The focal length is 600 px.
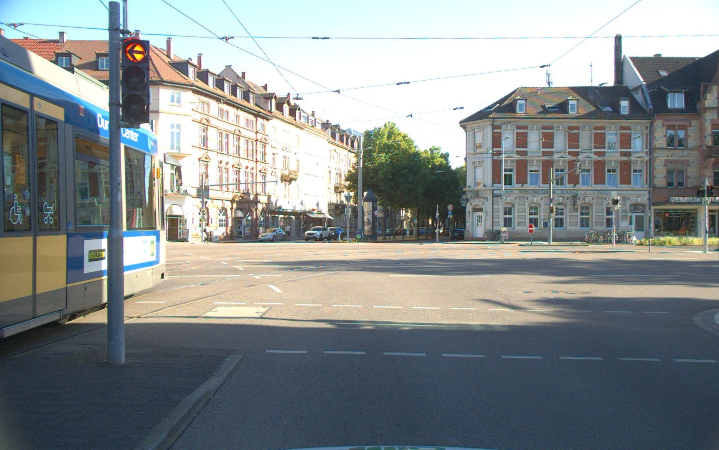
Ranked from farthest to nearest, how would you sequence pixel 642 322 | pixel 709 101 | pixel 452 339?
pixel 709 101 > pixel 642 322 > pixel 452 339

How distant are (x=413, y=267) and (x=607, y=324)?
10.2m

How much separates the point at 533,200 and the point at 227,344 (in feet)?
176

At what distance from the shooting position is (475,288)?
45.5ft

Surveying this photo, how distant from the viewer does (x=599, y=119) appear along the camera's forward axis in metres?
57.5

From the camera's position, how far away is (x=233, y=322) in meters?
8.70

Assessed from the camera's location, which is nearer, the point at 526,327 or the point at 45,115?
the point at 45,115

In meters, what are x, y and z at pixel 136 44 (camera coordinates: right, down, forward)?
(-2.30, -1.70, 6.08)

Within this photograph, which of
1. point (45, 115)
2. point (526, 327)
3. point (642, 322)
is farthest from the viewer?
point (642, 322)

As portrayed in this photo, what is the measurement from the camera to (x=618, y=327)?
915 centimetres

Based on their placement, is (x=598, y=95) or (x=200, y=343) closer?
(x=200, y=343)

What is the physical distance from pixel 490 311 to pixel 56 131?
713 centimetres

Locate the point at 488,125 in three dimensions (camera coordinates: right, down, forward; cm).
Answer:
(1181, -871, 5795)

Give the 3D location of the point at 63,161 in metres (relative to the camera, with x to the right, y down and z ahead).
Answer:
(-3.63, -0.69, 7.27)

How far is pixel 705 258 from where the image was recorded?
972 inches

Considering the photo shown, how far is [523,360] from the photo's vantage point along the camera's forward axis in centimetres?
684

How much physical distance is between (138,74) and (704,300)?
1157 cm

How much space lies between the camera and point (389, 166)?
66166mm

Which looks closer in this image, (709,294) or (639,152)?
(709,294)

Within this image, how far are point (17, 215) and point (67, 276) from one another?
1342 mm

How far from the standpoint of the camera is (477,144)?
212ft

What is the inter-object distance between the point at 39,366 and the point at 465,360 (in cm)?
444

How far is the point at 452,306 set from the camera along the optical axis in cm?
1107
